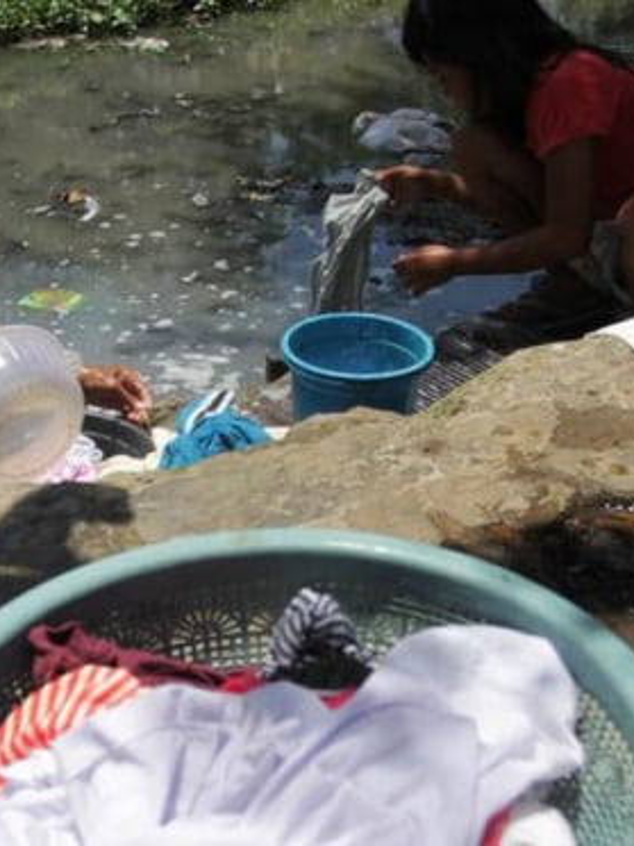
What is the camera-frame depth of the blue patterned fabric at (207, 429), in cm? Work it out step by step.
Opposite edges: (157, 465), (268, 432)
True span across the line of sight ≈ 29.9 cm
Span in pixels = √((268 − 157)² + (465 − 432)²) = 116 px
Focal length ≈ 1360 px
Distance from the camera = focal length × true span / span in pixels = 1360 × 29.9 / 116 = 350.6 cm
